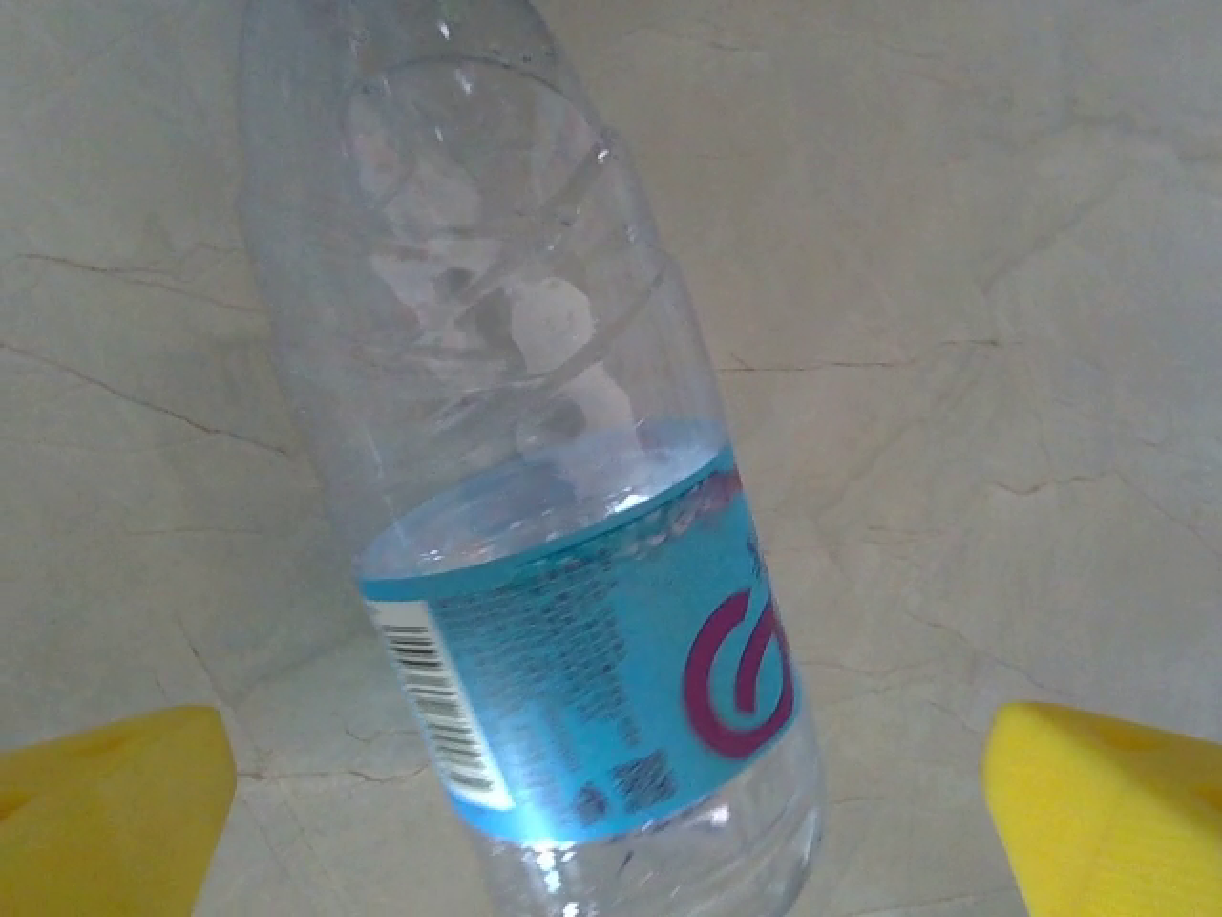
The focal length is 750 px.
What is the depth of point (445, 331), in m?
0.160
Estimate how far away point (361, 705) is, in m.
0.161
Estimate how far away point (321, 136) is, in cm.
14.8
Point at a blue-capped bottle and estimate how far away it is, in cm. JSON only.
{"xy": [499, 381], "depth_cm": 16.4}
